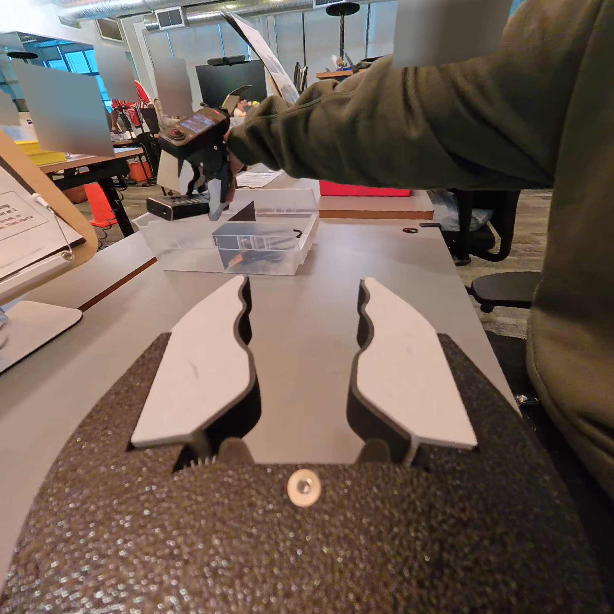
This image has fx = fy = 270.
I want to know how far the hub located at (177, 205) is from the camera. (in inches) Answer in JSON.
Answer:
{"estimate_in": 17.6}
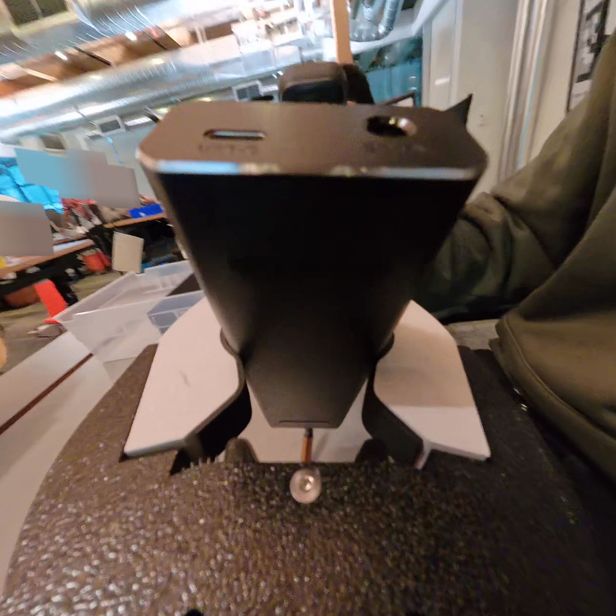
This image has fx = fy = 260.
I want to know how far the spot at pixel (51, 43) is from the camera. (in inches) Answer in JSON.
Answer:
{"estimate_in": 107.2}
